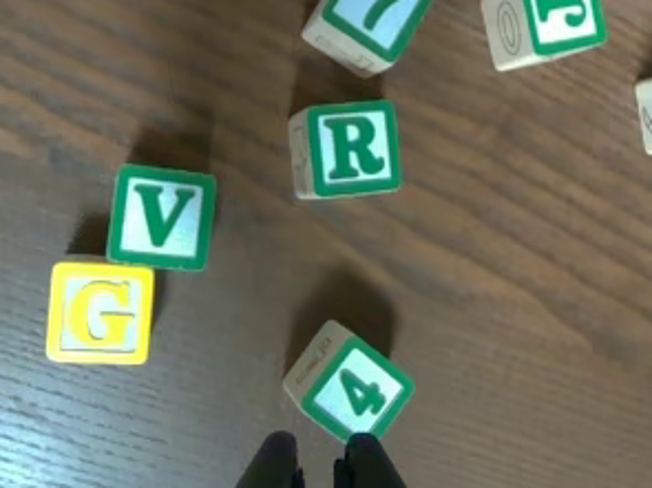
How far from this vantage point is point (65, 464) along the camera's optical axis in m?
0.248

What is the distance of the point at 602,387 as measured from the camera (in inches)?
11.69

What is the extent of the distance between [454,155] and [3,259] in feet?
0.545

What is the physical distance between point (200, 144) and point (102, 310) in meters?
0.069

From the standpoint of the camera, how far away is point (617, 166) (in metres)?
0.292

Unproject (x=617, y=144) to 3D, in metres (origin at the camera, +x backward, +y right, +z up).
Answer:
(-0.292, 0.118, 0.041)

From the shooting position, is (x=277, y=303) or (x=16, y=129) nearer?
(x=16, y=129)

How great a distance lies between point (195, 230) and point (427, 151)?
9.8 centimetres

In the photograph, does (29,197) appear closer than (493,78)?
Yes

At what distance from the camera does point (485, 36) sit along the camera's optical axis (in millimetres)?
275

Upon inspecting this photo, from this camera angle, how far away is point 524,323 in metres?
0.287

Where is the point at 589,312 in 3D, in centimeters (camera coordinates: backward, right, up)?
(-29.3, 10.6, -2.8)

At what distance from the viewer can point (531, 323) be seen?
0.287 meters

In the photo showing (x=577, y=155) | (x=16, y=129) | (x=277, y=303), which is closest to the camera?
(x=16, y=129)

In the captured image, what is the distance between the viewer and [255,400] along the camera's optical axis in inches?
10.35

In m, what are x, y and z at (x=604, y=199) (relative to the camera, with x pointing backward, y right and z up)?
(-0.292, 0.113, 0.018)

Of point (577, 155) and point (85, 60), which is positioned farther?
point (577, 155)

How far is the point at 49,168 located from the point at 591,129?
0.679 ft

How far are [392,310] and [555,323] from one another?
69mm

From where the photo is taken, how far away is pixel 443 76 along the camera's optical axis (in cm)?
27.2

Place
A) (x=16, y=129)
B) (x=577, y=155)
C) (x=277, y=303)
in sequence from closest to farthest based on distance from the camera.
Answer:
1. (x=16, y=129)
2. (x=277, y=303)
3. (x=577, y=155)

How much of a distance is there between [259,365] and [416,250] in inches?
2.86

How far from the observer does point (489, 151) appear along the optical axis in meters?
0.279
